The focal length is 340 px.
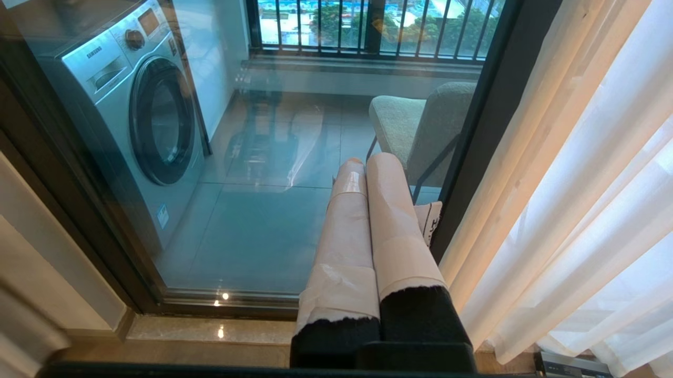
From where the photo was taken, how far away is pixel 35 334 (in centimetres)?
98.9

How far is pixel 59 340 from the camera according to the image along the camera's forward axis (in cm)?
105.5

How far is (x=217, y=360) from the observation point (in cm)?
106.7

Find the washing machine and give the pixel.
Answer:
(142,116)

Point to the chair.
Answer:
[415,126]
